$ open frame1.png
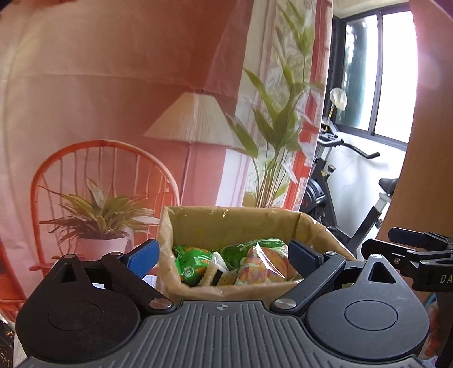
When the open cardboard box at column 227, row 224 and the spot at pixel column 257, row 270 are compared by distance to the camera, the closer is the spot at pixel column 257, row 270.
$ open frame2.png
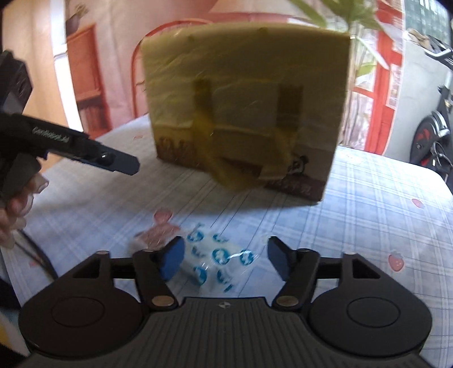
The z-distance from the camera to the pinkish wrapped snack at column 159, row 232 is 9.5 inches.
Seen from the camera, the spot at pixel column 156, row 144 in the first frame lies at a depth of 18.2 inches.
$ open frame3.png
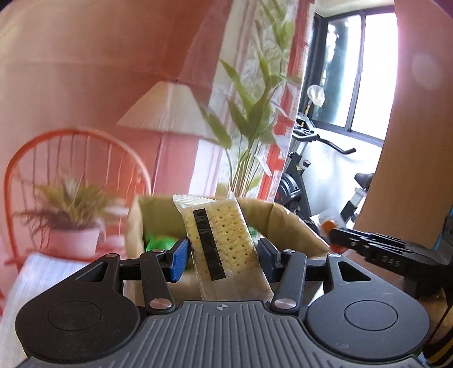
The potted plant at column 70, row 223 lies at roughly 16.6 inches from the camera.
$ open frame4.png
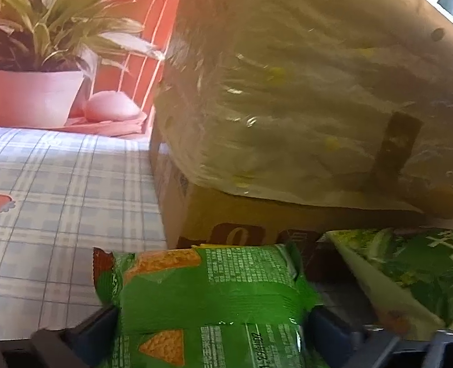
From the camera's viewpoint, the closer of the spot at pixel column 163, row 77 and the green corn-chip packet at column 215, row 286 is the green corn-chip packet at column 215, row 286.
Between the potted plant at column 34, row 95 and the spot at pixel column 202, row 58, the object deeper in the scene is the potted plant at column 34, row 95.
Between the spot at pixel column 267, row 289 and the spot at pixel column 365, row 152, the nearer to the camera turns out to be the spot at pixel column 267, row 289.
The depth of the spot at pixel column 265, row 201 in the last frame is 7.8 inches.
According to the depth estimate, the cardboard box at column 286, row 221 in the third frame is 15.9 inches from the camera.
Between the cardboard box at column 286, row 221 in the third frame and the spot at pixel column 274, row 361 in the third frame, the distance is 15.1 inches.
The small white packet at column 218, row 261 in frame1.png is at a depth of 12.2 inches.
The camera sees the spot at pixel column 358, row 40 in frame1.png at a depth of 51.1 inches.
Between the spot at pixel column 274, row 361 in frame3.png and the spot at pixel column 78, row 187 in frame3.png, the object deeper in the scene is the spot at pixel column 78, row 187 in frame3.png.
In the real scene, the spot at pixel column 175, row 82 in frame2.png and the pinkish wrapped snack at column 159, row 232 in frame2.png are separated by 7.9 inches, point to point.
